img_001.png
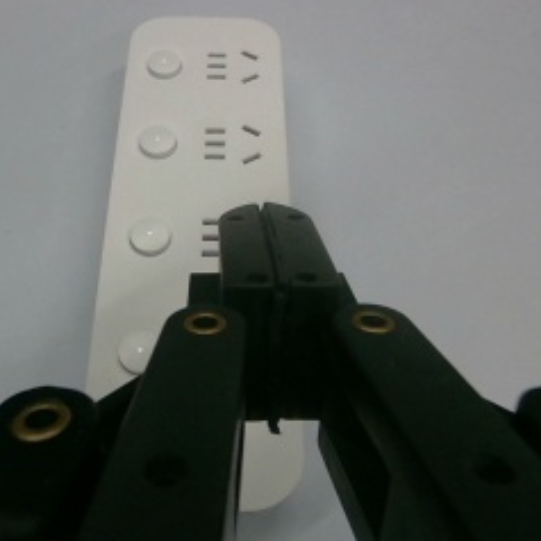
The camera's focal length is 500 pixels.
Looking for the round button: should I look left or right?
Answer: Left
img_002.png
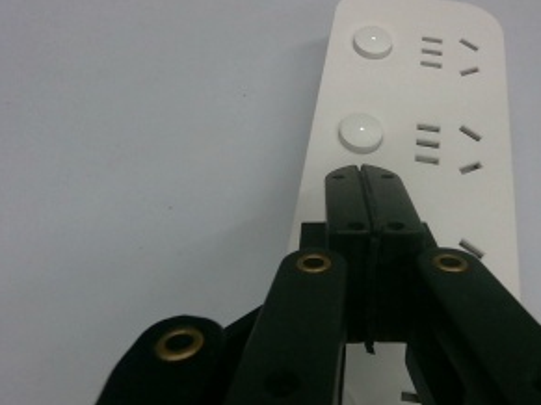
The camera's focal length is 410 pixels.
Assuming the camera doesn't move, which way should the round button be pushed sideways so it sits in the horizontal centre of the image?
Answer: Left
